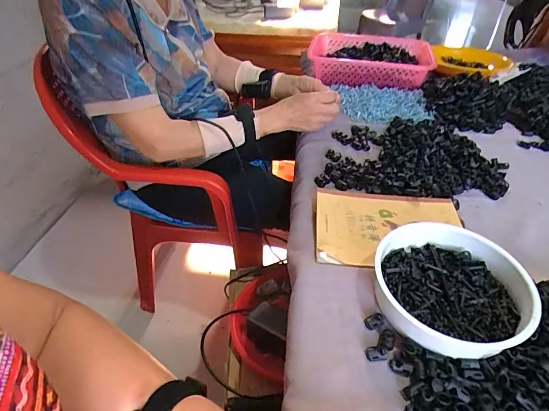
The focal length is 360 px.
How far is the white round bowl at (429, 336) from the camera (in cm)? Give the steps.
Opposite edges: (374, 292), (539, 293)
True span ≈ 18.5 cm
Span in pixels = √((539 - 374)² + (293 - 292)²) = 165 px
Depth = focal length · true span / span in pixels = 360 · 18.5 / 165 = 40.4 cm
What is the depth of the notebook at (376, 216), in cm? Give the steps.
Opposite edges: (315, 214), (462, 225)
True span ≈ 20.7 cm
Span in pixels = √((462 - 315)² + (225 - 214)²) = 147 px
Depth = focal length · true span / span in pixels = 360 · 20.7 / 147 = 50.7 cm
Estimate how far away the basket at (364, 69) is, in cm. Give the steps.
Opposite edges: (306, 57), (436, 63)
True span ≈ 32.5 cm
Span in pixels = √((436 - 306)² + (63 - 57)²) = 130 px
Depth = focal length · true span / span in pixels = 360 · 32.5 / 130 = 90.0 cm
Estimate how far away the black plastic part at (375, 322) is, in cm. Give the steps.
Opposite edges: (365, 327), (384, 317)
True span ≈ 2.3 cm
Span in pixels = √((384 - 365)² + (327 - 317)²) = 21 px
Depth = focal length · true span / span in pixels = 360 · 2.3 / 21 = 39.4 cm
